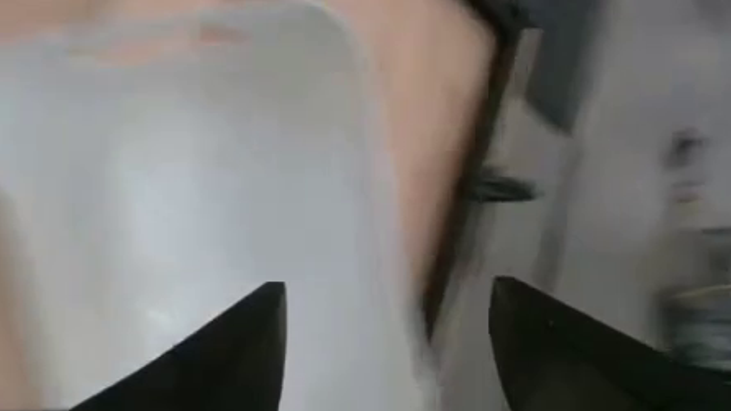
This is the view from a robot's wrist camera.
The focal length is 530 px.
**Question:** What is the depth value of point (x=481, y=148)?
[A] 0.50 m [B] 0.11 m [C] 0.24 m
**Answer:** [A] 0.50 m

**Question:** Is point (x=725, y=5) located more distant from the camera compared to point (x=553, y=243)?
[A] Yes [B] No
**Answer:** [A] Yes

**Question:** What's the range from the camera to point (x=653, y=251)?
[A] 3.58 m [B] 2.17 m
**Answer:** [B] 2.17 m

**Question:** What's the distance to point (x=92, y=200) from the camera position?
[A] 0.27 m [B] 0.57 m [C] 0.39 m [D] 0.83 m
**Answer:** [A] 0.27 m

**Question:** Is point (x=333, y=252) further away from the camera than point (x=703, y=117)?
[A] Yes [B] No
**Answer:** [B] No

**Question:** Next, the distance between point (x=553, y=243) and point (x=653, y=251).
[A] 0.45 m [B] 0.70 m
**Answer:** [B] 0.70 m

